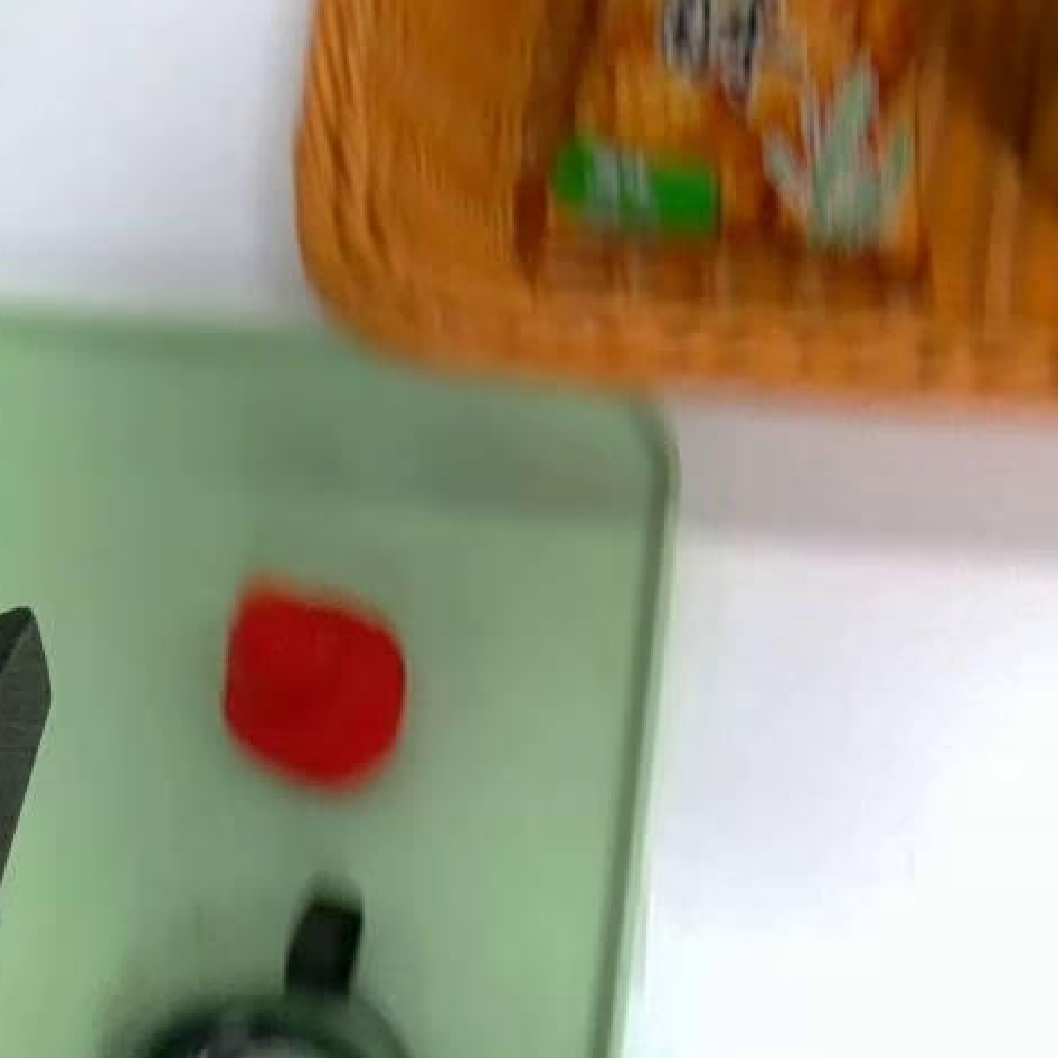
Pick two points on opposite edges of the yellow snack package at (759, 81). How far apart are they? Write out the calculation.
Physical size ≈ 7.3 cm
Edge pixels: (582, 81), (913, 81)
Apparent size = 913 − 582 = 331 px
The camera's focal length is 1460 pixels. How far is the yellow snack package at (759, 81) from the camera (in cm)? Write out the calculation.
Distance = focal length × physical size ÷ apparent size = 1460 × 7.3 ÷ 331 = 32.2 cm
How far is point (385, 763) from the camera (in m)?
0.371
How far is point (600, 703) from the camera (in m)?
0.368
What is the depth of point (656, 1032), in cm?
35.6
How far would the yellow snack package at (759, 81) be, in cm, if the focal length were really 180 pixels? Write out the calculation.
Distance = focal length × physical size ÷ apparent size = 180 × 7.3 ÷ 331 = 4.0 cm
